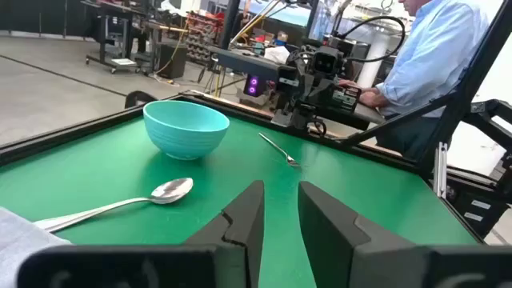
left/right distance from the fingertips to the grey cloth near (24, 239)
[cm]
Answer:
left: 24.1
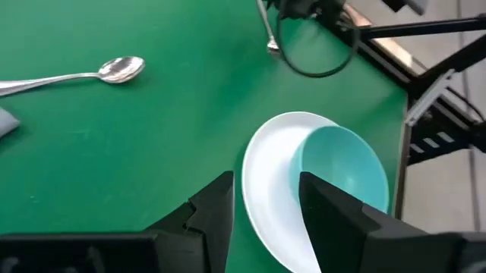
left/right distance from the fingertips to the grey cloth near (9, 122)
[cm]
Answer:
left: 28.7
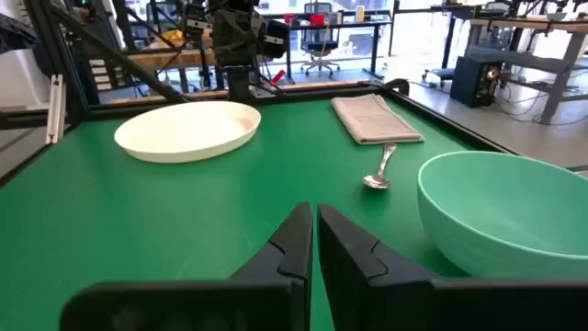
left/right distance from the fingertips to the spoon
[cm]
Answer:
right: 8.3
